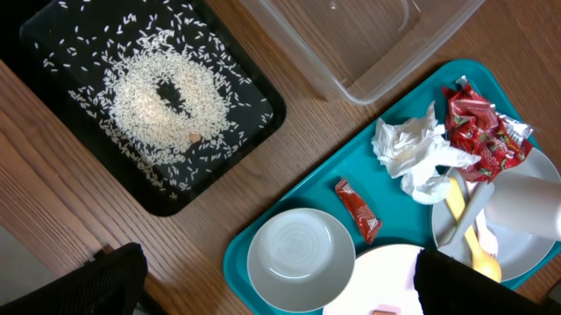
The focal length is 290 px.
Which border of the image, right or left, is nearer to the red candy wrapper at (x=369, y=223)? -> Right
After a pan to centre the red candy wrapper that stops halfway, on which side of centre does the red candy wrapper remain, right or left? -> Right
